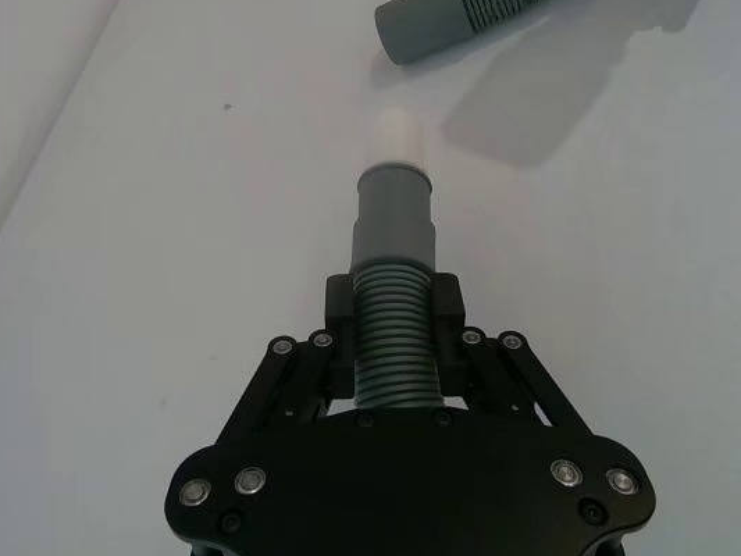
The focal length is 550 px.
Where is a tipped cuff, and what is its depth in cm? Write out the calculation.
Location: (392, 220)
Opposite edges: (357, 216), (430, 216)
Apparent span = 430 - 357 = 73 px
Real span: about 2.3 cm
Depth = focal length * real span / apparent span = 550 * 2.3 / 73 = 17.3 cm
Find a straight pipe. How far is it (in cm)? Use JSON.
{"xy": [392, 359], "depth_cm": 14.2}
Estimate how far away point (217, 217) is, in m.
0.31
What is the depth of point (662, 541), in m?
0.16
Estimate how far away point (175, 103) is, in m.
0.38
